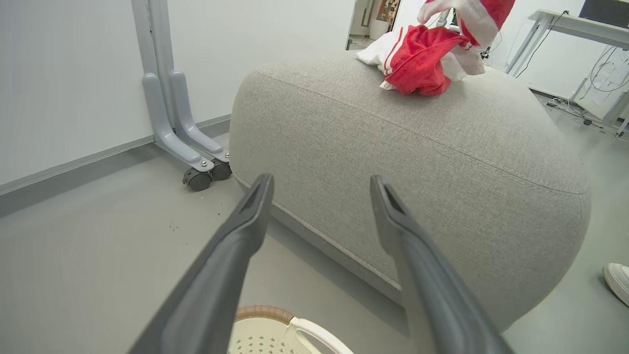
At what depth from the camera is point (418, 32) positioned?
335 millimetres

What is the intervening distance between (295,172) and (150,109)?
458 millimetres

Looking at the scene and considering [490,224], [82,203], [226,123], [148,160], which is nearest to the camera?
[490,224]

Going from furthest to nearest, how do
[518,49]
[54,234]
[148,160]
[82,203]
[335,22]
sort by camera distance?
[518,49]
[335,22]
[148,160]
[82,203]
[54,234]

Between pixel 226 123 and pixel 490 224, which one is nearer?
pixel 490 224

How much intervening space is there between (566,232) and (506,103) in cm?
21.8

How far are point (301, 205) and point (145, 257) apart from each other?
0.307 meters

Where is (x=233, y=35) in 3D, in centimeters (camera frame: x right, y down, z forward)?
(-24.1, -39.7, 70.1)

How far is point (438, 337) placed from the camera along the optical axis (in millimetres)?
52

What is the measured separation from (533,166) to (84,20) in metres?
0.739

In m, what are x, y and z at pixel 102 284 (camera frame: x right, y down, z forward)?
(-0.352, 0.189, 0.379)

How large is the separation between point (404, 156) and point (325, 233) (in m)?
0.183

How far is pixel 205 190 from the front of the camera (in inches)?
23.51

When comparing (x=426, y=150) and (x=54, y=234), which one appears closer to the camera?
(x=426, y=150)

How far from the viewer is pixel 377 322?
0.414 meters

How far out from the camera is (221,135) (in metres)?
0.809

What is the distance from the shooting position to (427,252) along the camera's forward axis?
6.9cm

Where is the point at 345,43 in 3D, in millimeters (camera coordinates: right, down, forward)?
(162, -678, 1281)

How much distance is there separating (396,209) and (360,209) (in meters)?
0.250

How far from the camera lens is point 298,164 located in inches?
14.52

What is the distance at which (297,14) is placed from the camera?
0.884m

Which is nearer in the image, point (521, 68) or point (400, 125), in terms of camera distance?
point (400, 125)

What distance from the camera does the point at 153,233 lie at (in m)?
0.473
